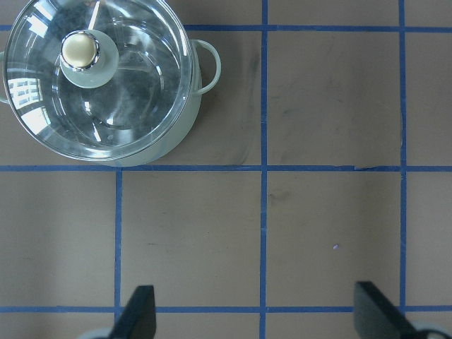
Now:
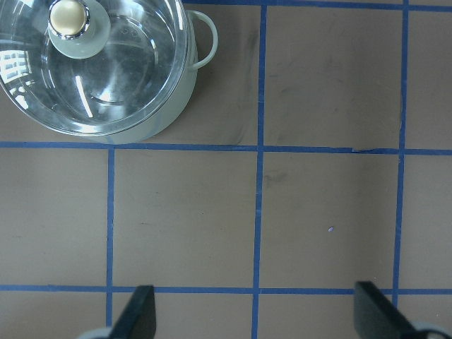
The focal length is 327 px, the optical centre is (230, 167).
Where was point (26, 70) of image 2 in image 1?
[37, 97]
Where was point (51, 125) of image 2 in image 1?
[61, 151]
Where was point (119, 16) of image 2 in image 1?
[126, 45]
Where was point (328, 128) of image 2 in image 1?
[329, 147]
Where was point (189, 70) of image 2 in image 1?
[194, 95]
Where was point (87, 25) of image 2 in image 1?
[97, 57]
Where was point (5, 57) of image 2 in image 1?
[18, 84]
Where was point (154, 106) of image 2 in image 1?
[160, 131]
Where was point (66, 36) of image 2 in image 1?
[77, 68]
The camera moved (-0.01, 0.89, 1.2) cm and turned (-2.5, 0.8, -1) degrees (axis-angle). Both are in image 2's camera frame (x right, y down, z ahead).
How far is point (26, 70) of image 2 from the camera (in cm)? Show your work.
Same point in image 1: (37, 97)
Lens distortion: small
Corrected for the turn = (37, 97) rotated by (2.5, -0.8, 1) degrees = (30, 78)
Disparity in y = 78 - 70 = 8 px, too small to triangulate
Depth by eye ~ 41.7 cm
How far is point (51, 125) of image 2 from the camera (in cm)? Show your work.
Same point in image 1: (61, 151)
Lens distortion: small
Corrected for the turn = (61, 151) rotated by (2.5, -0.8, 1) degrees = (55, 133)
Disparity in y = 133 - 125 = 8 px, too small to triangulate
Depth by eye ~ 40.2 cm
